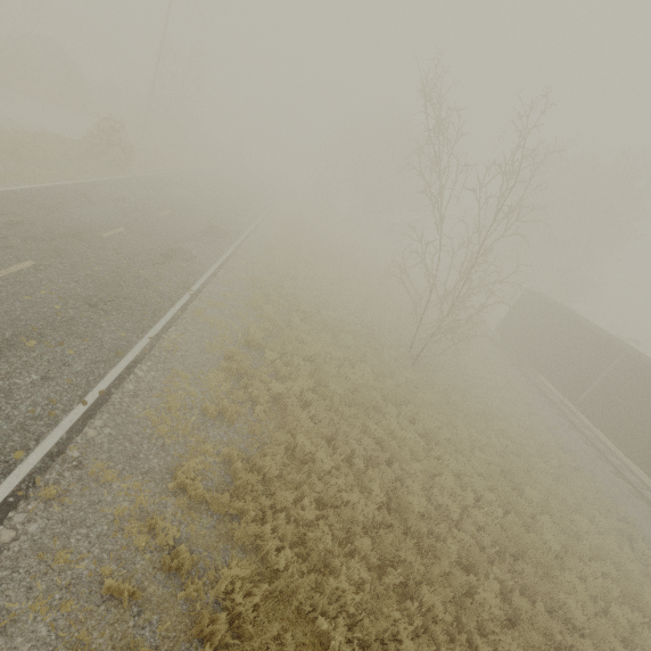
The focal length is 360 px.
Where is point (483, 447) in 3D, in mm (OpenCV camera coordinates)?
(5930, 4600, 13661)

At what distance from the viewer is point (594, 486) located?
14.9 m

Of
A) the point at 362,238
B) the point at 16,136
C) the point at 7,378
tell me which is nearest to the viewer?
the point at 7,378

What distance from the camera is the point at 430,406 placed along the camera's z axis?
1437 cm

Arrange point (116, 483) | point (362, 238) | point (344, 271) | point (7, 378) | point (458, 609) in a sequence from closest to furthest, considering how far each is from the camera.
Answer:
point (116, 483) < point (7, 378) < point (458, 609) < point (344, 271) < point (362, 238)

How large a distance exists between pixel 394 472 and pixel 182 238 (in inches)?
527

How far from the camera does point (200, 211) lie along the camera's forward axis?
71.3ft

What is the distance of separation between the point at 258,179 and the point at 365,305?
3143 centimetres

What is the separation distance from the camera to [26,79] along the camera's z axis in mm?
29359

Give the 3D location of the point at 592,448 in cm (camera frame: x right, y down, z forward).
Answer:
(1346, 623, 1834)

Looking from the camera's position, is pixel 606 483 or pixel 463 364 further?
pixel 463 364

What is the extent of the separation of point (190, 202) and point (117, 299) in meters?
14.0

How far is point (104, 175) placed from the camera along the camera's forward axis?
64.1ft

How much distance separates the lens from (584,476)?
15813mm

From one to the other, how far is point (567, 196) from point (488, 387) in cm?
2661

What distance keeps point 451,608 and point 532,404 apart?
655 inches

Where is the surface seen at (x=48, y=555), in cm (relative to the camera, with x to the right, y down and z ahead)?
(-379, 316, 495)

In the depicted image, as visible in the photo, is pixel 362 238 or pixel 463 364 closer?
pixel 463 364

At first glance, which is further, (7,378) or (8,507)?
(7,378)

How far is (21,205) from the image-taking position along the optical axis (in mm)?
12222

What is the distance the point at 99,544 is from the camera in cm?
534

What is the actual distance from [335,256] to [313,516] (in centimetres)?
2360
